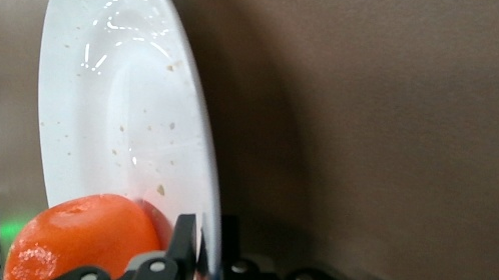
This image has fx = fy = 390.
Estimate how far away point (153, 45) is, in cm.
19.7
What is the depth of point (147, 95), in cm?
20.7
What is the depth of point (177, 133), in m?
0.183
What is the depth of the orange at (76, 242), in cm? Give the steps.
Actual span ≈ 7.3 cm
Endpoints: (8, 256), (168, 224)
Span in the image = sqrt((168 - 8)^2 + (256 - 224)^2) = 163 px
Depth = focal length * actual span / span in the image = 390 * 7.3 / 163 = 17.5 cm
